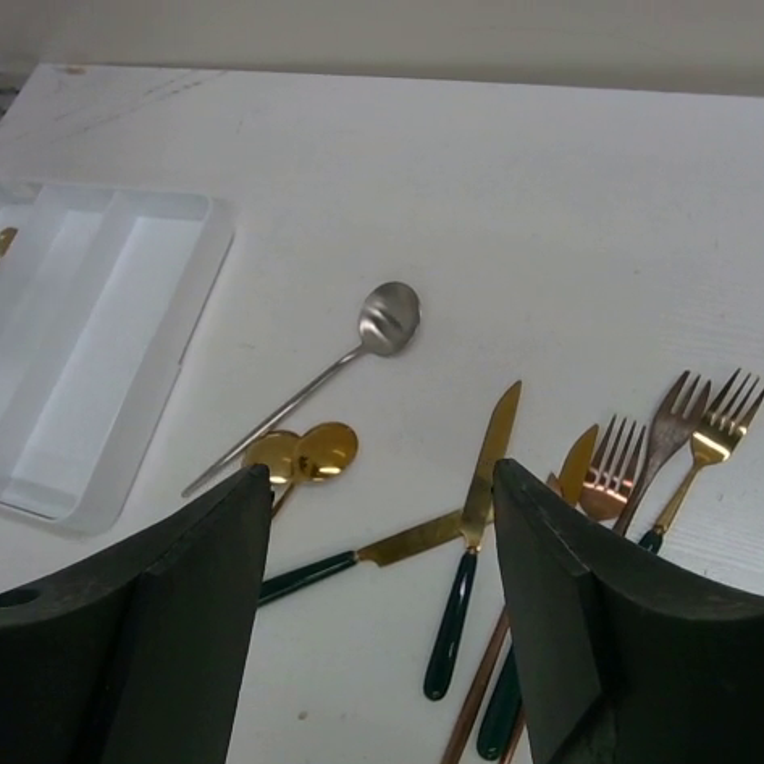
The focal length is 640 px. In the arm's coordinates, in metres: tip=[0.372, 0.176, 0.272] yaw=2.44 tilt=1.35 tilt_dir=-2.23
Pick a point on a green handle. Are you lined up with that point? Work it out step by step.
Green handle: pixel (449, 637)
Where the gripper would land, going straight down: (494, 617)
Error right in the image ≈ -0.026 m
Error up in the image ≈ -0.011 m
Image right, in the arm's axes = (cos(yaw), sin(yaw)) = (cos(2.44), sin(2.44)) = (-0.764, 0.645)
Image up, in the arm's axes = (-sin(yaw), cos(yaw)) = (-0.645, -0.764)
Move = error right × image right + error up × image up = -0.026 × (-0.764, 0.645) + (-0.011) × (-0.645, -0.764) = (0.027, -0.008) m
Goal = tip + move = (0.372, 0.176) + (0.027, -0.008) = (0.399, 0.168) m
Length of the move = √(0.027² + (-0.008)²) = 0.028 m
Lined up (within 0.02 m)? 0.028 ≥ 0.02, so no
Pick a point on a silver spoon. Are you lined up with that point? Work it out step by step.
Silver spoon: pixel (391, 314)
Where the gripper would land, going straight down: (494, 617)
Error right in the image ≈ -0.051 m
Error up in the image ≈ 0.194 m
Image right, in the arm's axes = (cos(yaw), sin(yaw)) = (cos(2.44), sin(2.44)) = (-0.764, 0.645)
Image up, in the arm's axes = (-sin(yaw), cos(yaw)) = (-0.645, -0.764)
Move = error right × image right + error up × image up = -0.051 × (-0.764, 0.645) + 0.194 × (-0.645, -0.764) = (-0.086, -0.181) m
Goal = tip + move = (0.372, 0.176) + (-0.086, -0.181) = (0.286, -0.005) m
Length of the move = √((-0.086)² + (-0.181)²) = 0.200 m
Lined up (within 0.02 m)? 0.200 ≥ 0.02, so no
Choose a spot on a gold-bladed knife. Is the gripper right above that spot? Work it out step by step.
Gold-bladed knife: pixel (477, 507)
Where the gripper would land, going straight down: (494, 617)
Error right in the image ≈ -0.005 m
Error up in the image ≈ 0.064 m
Image right, in the arm's axes = (cos(yaw), sin(yaw)) = (cos(2.44), sin(2.44)) = (-0.764, 0.645)
Image up, in the arm's axes = (-sin(yaw), cos(yaw)) = (-0.645, -0.764)
Move = error right × image right + error up × image up = -0.005 × (-0.764, 0.645) + 0.064 × (-0.645, -0.764) = (-0.037, -0.052) m
Goal = tip + move = (0.372, 0.176) + (-0.037, -0.052) = (0.335, 0.124) m
Length of the move = √((-0.037)² + (-0.052)²) = 0.064 m
Lined up (within 0.02 m)? 0.064 ≥ 0.02, so no
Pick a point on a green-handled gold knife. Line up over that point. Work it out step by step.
Green-handled gold knife: pixel (438, 532)
Where the gripper would land, going straight down: (494, 617)
Error right in the image ≈ -0.030 m
Error up in the image ≈ 0.051 m
Image right, in the arm's axes = (cos(yaw), sin(yaw)) = (cos(2.44), sin(2.44)) = (-0.764, 0.645)
Image up, in the arm's axes = (-sin(yaw), cos(yaw)) = (-0.645, -0.764)
Move = error right × image right + error up × image up = -0.030 × (-0.764, 0.645) + 0.051 × (-0.645, -0.764) = (-0.010, -0.058) m
Goal = tip + move = (0.372, 0.176) + (-0.010, -0.058) = (0.362, 0.118) m
Length of the move = √((-0.010)² + (-0.058)²) = 0.059 m
Already lined up (within 0.02 m)? 0.059 ≥ 0.02, so no
